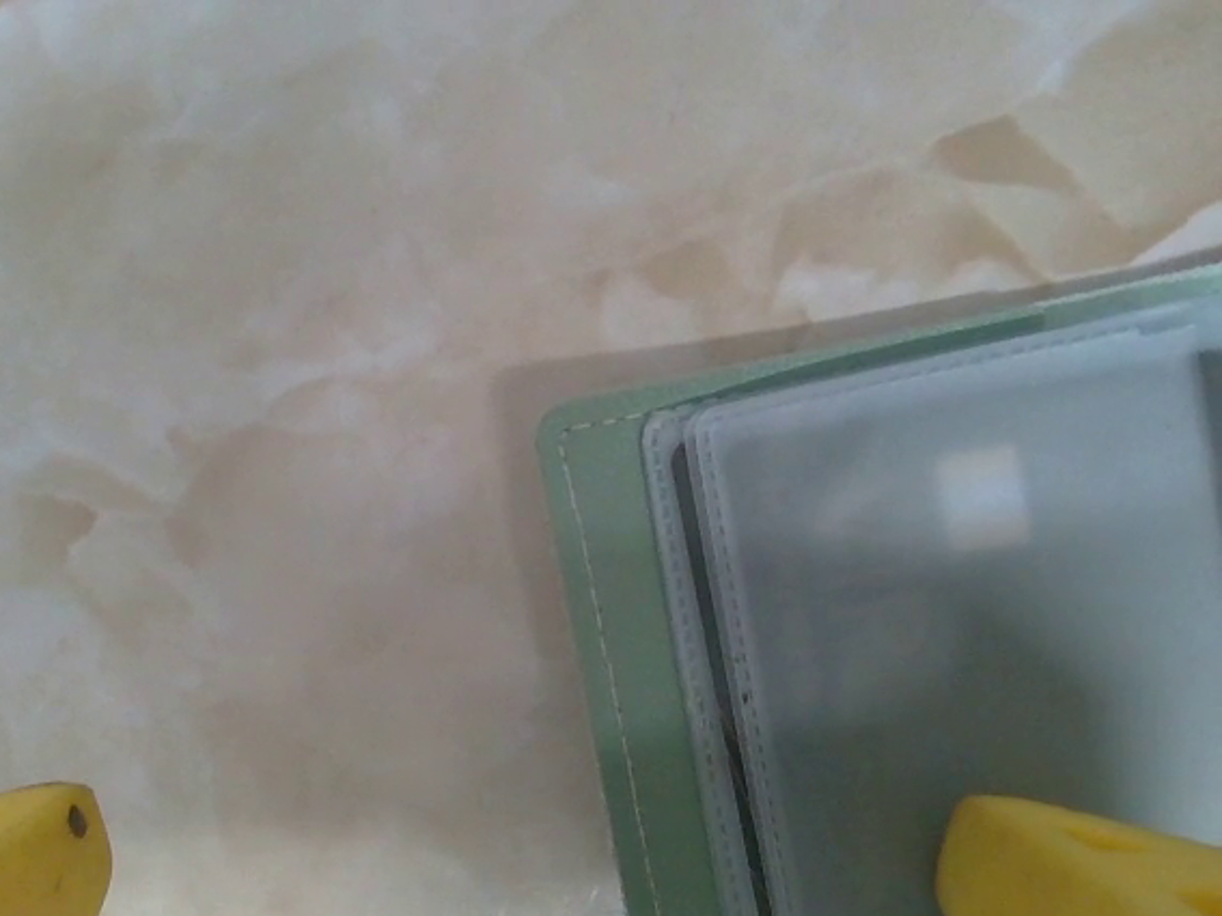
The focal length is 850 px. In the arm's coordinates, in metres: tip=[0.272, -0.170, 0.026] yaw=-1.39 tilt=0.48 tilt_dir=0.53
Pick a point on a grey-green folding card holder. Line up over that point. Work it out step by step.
Grey-green folding card holder: at (736, 753)
Spot straight below the gripper: (548, 785)
Offset right in the picture ≈ 0.023 m
Offset up in the picture ≈ 0.008 m
Picture right, in the arm's axes = (cos(yaw), sin(yaw)) = (cos(-1.39), sin(-1.39)) = (0.180, -0.984)
Picture up, in the arm's axes = (-sin(yaw), cos(yaw)) = (0.984, 0.180)
Move = offset right × picture right + offset up × picture up = 0.023 × (0.180, -0.984) + 0.008 × (0.984, 0.180) = (0.012, -0.021) m
New position = tip + move = (0.272, -0.170) + (0.012, -0.021) = (0.284, -0.191) m
Length of the move = √(0.012² + (-0.021)²) = 0.024 m
Lined up already (within 0.02 m)? 0.024 ≥ 0.02, so no
